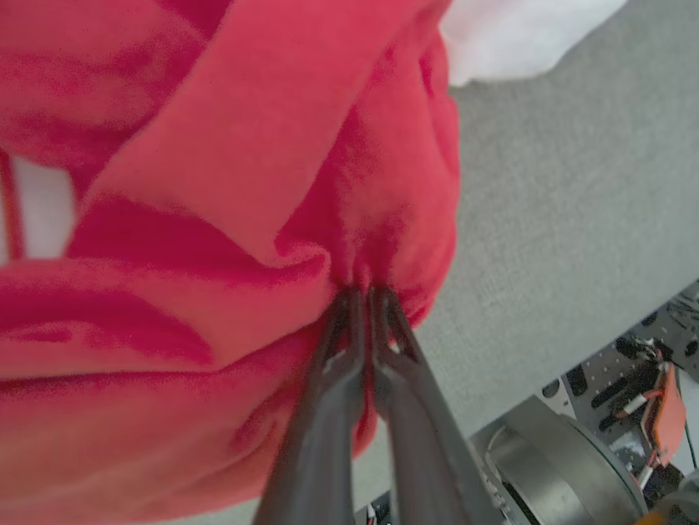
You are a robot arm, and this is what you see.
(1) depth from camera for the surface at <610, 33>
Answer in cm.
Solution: 12 cm
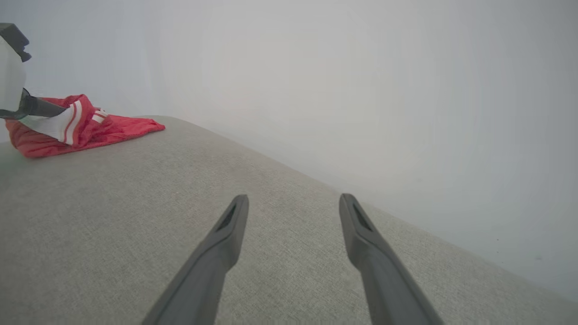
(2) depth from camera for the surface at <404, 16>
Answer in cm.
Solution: 34 cm
